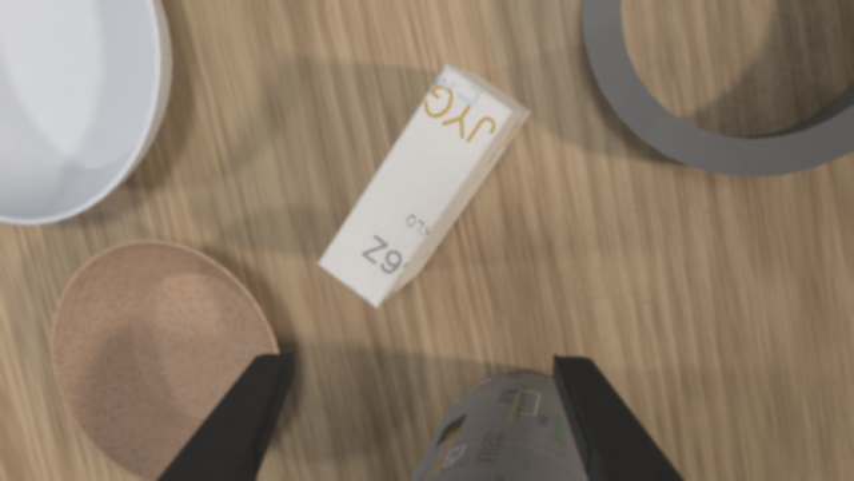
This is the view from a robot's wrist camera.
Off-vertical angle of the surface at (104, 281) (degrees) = 34 degrees
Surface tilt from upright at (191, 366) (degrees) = 90 degrees
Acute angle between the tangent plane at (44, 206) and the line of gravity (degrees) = 25 degrees
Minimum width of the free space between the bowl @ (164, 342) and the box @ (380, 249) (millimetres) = 36 millimetres
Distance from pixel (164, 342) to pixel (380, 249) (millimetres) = 125 millimetres
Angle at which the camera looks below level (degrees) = 73 degrees
